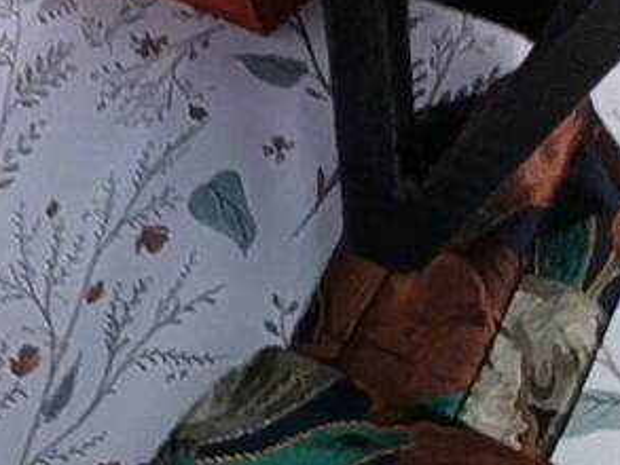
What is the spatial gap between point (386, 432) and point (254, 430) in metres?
0.022

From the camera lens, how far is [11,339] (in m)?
0.218

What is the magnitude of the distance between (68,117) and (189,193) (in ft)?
0.247

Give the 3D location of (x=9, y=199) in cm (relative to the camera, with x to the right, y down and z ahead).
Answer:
(-11.2, -1.4, 25.4)

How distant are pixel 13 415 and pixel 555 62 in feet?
0.587

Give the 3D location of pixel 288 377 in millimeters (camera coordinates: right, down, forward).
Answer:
(-4, 25, 124)

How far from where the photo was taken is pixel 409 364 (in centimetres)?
16.7

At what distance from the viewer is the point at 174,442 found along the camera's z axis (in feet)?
0.369

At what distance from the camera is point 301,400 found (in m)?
0.120

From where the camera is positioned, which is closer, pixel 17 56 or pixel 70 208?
pixel 70 208

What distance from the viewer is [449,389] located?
0.530ft

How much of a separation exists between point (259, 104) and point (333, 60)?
0.424ft

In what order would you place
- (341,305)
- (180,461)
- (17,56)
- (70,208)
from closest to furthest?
(180,461), (341,305), (70,208), (17,56)

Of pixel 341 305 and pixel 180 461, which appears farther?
pixel 341 305

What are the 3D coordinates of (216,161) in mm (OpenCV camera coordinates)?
(-30, -23, 235)

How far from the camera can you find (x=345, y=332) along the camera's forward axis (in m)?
0.181

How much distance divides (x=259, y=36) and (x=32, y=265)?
118 mm

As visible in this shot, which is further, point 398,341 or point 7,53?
point 7,53

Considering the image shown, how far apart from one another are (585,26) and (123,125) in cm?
19.0

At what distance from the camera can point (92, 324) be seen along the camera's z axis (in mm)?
212

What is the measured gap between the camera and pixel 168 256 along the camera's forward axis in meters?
0.219

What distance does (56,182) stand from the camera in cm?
25.1

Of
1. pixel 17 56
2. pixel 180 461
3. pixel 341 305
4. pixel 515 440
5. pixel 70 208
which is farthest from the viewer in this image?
pixel 17 56
